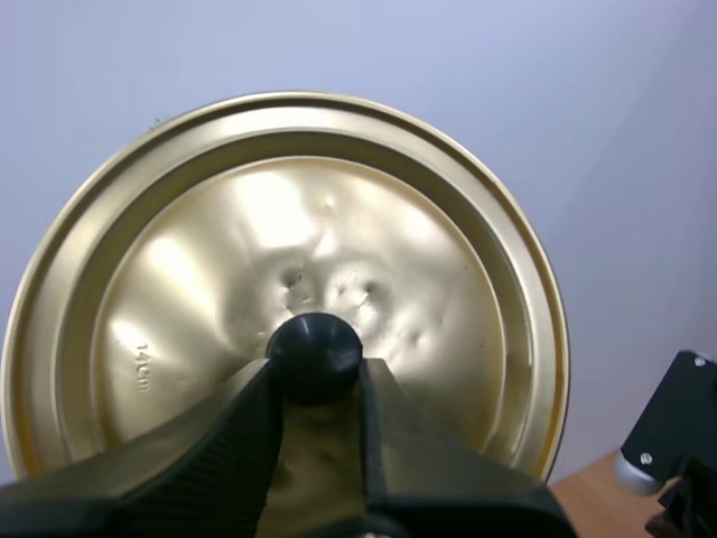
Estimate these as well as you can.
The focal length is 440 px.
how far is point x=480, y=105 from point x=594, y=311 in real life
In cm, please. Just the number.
32.5

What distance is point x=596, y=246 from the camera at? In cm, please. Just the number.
57.5

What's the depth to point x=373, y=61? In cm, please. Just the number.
44.1

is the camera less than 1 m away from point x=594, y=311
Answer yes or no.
yes

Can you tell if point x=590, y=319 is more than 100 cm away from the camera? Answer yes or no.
no

